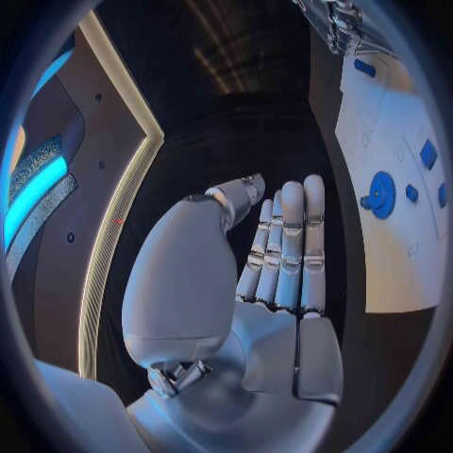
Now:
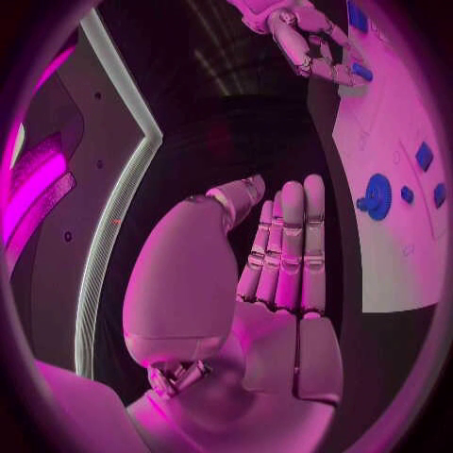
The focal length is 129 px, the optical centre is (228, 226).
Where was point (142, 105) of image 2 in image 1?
[142, 105]
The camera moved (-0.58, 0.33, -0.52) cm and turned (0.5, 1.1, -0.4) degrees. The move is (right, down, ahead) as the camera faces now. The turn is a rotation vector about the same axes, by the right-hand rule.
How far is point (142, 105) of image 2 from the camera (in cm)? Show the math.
Match in image 1: (142, 105)
Lens distortion: too large to triangulate
Depth by eye ≈ 120.7 cm
